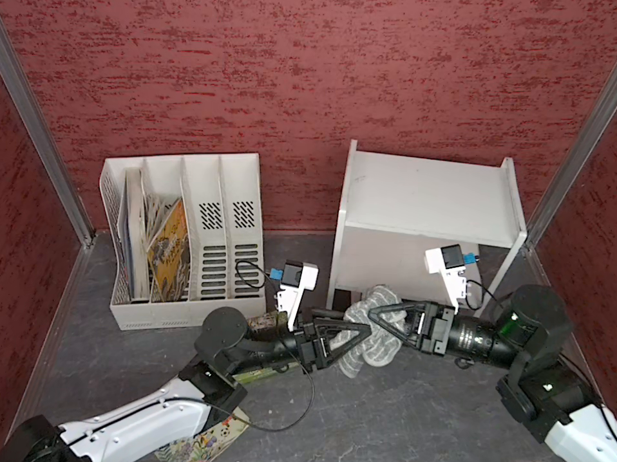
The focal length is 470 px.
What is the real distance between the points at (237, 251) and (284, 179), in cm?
21.7
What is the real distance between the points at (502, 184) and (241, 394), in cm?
59.2
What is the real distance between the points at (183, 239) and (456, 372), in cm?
65.7
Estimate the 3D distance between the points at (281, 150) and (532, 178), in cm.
61.9
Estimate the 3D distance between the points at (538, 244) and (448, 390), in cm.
56.3
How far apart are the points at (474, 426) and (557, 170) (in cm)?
64.7
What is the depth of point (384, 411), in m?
0.93
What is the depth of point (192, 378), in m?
0.62
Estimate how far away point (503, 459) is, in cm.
87.1
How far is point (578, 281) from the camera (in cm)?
109.5
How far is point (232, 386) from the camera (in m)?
0.63
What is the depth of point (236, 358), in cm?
59.2
